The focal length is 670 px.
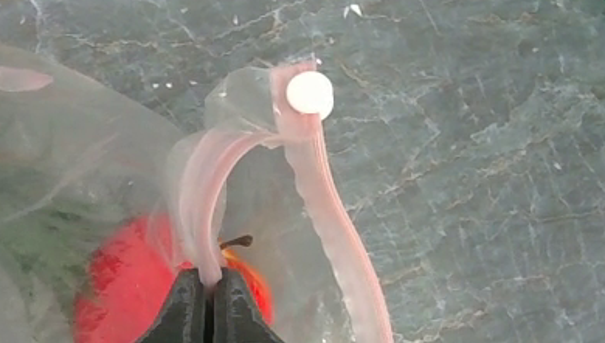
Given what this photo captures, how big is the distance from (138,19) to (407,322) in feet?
0.746

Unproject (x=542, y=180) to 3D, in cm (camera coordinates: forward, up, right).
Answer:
(43.3, -0.6, 14.5)

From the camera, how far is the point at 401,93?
0.412 meters

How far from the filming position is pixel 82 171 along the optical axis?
0.294 m

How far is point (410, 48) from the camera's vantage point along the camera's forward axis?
0.420 m

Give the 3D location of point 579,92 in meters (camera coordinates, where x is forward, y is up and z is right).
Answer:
(0.454, 0.050, 0.175)

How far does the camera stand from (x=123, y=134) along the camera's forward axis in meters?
0.315

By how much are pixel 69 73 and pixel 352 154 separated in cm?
16.5

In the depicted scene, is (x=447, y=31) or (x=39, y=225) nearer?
(x=39, y=225)

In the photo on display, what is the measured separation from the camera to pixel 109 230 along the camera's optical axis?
28.9 cm

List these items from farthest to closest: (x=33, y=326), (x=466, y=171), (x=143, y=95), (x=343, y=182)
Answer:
(x=466, y=171) → (x=343, y=182) → (x=143, y=95) → (x=33, y=326)

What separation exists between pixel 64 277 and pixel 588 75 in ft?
1.160

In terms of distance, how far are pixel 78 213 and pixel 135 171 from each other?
0.033 m

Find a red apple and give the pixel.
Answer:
(126, 294)

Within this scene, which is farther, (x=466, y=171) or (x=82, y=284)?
(x=466, y=171)

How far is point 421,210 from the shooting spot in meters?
0.403

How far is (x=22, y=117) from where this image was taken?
11.33 inches

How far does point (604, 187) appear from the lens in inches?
17.61
